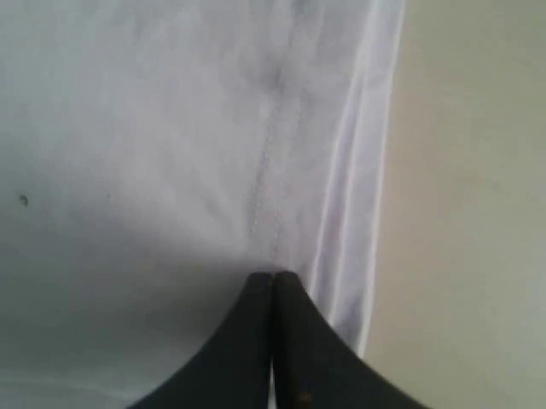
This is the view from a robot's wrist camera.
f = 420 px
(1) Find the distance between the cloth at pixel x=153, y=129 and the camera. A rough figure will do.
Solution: 5 in or so.
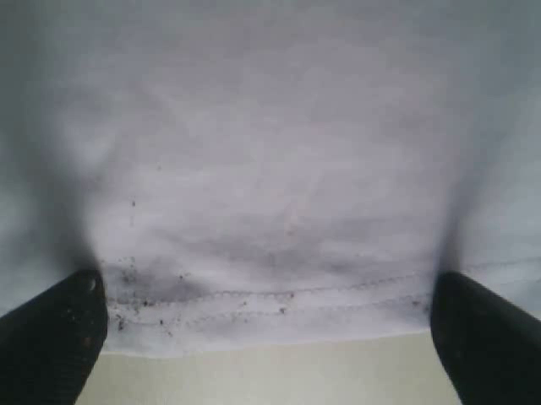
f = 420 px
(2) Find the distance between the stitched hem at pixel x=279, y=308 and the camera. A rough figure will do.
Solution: 5 in or so.
